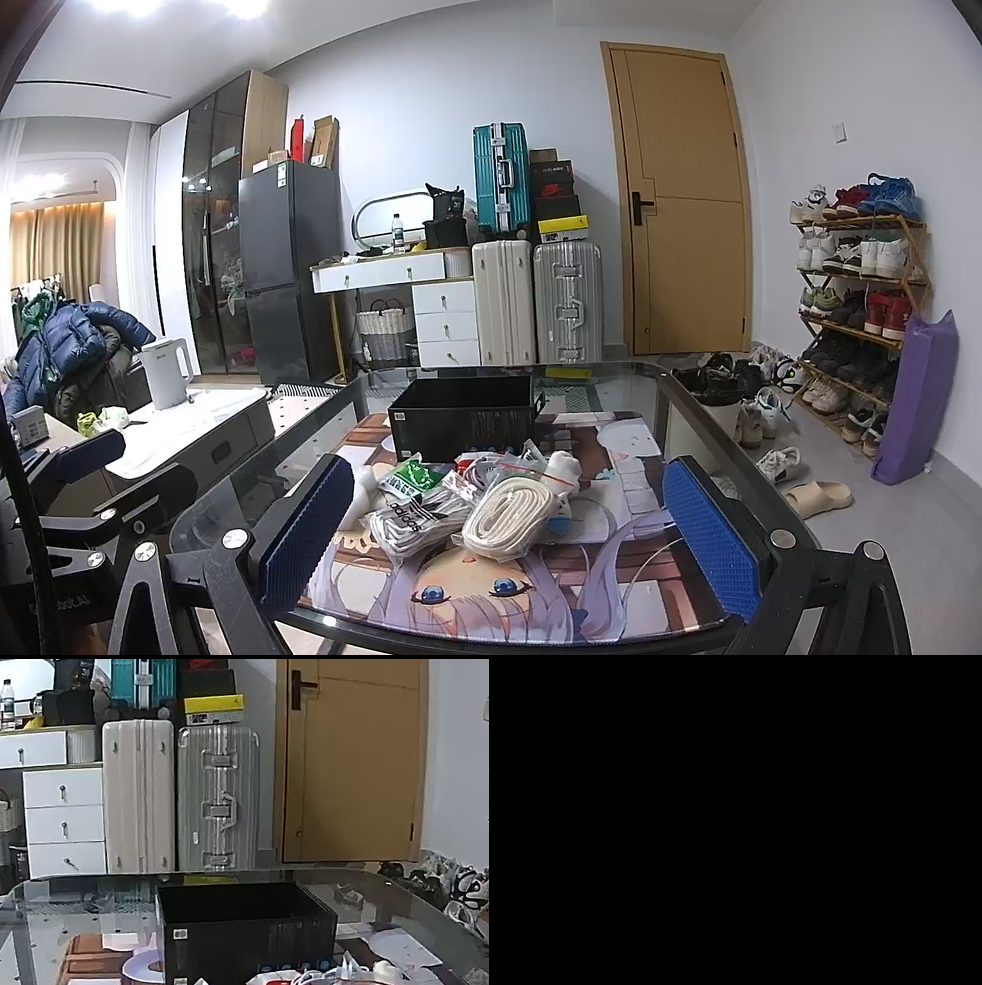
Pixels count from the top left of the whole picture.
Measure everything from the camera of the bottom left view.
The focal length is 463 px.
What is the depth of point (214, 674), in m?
1.85
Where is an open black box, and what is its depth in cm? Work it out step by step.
Location: (246, 927)
Edges: (161, 938), (335, 931)
Span in pixels = sqrt((335 - 161)**2 + (938 - 931)**2) = 174 px
Physical span ~ 17.0 cm
Distance = focal length * physical span / span in pixels = 463 * 17.0 / 174 = 45.2 cm
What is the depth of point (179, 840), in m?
1.95
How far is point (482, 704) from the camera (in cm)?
187.0
